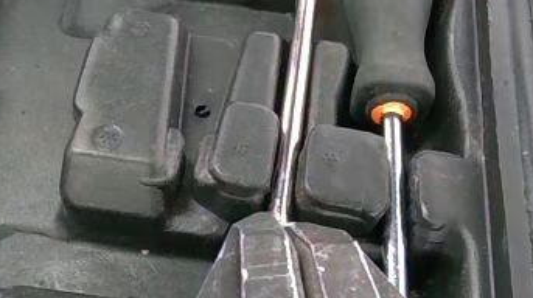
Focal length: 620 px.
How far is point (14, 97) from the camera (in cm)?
13.7
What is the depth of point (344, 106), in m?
0.128
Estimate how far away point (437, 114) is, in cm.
12.5
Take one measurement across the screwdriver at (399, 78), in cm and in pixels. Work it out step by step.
True size ~ 1.5 cm
Opposite edges: (356, 78), (432, 78)
Apparent size = 432 - 356 = 76 px
